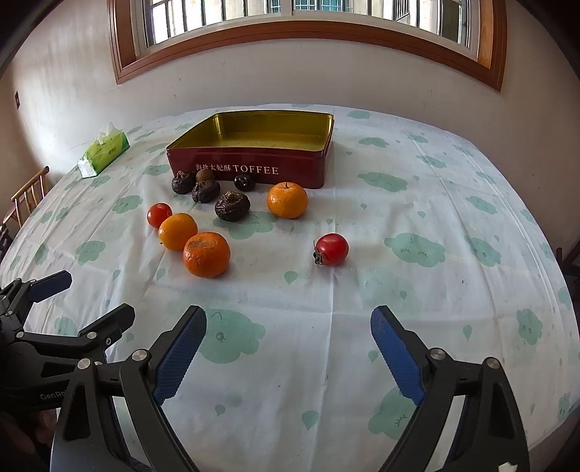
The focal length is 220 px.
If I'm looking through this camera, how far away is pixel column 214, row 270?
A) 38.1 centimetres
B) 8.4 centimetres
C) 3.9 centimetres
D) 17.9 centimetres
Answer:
D)
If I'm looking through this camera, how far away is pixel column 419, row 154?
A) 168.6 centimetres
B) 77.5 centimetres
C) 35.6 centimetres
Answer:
C)
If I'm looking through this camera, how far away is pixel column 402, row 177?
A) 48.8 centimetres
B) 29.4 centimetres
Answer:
B)
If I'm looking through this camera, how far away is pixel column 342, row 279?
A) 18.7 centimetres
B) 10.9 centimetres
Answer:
A)
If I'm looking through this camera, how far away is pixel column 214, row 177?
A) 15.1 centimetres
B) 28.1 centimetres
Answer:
B)
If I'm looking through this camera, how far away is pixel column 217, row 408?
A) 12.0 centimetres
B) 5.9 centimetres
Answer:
A)
